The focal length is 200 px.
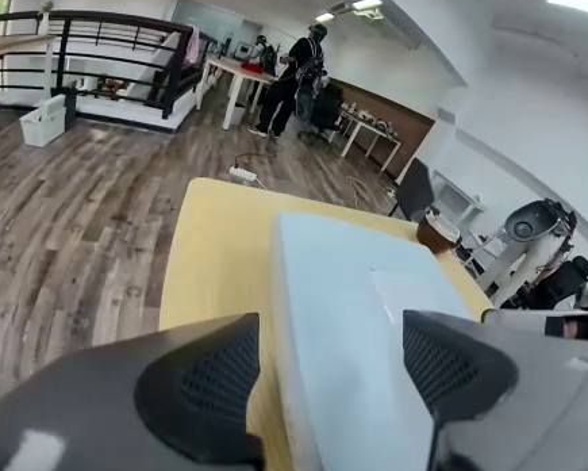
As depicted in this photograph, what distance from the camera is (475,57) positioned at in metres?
1.610

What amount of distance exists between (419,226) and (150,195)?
4.900ft

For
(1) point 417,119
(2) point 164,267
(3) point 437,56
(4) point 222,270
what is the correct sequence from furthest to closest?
(1) point 417,119
(3) point 437,56
(2) point 164,267
(4) point 222,270

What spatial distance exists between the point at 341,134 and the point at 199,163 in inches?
189.06

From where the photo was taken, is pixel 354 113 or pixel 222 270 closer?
pixel 222 270

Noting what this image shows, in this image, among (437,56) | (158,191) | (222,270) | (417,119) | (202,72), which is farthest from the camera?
(417,119)

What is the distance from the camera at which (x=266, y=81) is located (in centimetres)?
221.2

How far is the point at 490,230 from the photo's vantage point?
6.928ft

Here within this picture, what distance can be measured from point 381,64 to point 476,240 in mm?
5110

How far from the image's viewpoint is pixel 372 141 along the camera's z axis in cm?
453.2

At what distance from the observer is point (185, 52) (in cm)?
147.2

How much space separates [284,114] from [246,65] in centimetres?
85.4

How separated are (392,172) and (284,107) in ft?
8.961

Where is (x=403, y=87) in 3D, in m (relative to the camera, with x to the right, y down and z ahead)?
(2.365, -3.390, 3.477)

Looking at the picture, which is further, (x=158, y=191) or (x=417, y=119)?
(x=417, y=119)

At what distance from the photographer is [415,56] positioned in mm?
3064

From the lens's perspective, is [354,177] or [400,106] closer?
[354,177]

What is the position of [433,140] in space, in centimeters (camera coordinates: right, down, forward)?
(239.2, -167.4, 279.1)

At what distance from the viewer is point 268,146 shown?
252.3 centimetres

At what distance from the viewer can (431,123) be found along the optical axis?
9.824 ft

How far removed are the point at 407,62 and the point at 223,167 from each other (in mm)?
4894

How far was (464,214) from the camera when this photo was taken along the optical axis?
2.032 m

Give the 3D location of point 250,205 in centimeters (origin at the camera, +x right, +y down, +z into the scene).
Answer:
(-6.1, -4.2, 28.7)
